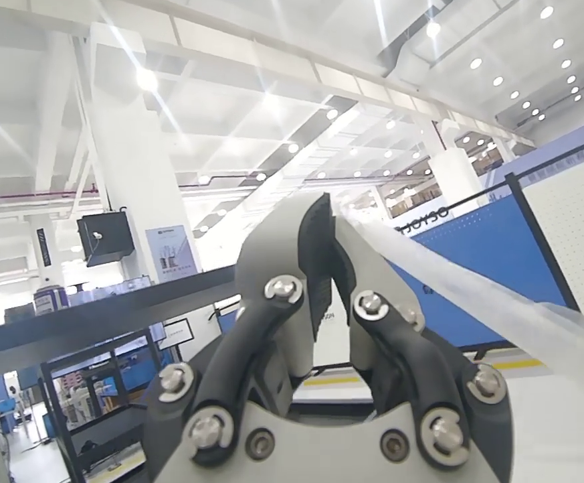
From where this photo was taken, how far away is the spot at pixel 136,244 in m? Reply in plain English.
Along the camera's viewing axis, the spot at pixel 136,244 is 4.26 m out.
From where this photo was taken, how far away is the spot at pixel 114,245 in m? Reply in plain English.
Along the camera's viewing axis, the spot at pixel 114,245 is 4.21 m out.
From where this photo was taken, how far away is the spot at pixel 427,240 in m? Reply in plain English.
Along the camera's viewing axis, the spot at pixel 427,240 is 2.39 m out.
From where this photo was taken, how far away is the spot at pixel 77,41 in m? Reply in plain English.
Along the camera's viewing axis, the spot at pixel 77,41 is 4.69 m out.
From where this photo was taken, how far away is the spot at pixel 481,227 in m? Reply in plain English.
Along the camera's viewing axis, the spot at pixel 481,227 is 2.08 m out.
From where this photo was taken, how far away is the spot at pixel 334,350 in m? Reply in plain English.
Along the camera's viewing axis, the spot at pixel 334,350 is 3.25 m out.
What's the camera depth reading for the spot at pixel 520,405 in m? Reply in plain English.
In this image, the depth of the spot at pixel 520,405 is roughly 1.57 m.
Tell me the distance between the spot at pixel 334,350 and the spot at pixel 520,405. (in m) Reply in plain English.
Between the spot at pixel 334,350 and the spot at pixel 520,405, the distance is 1.86 m.
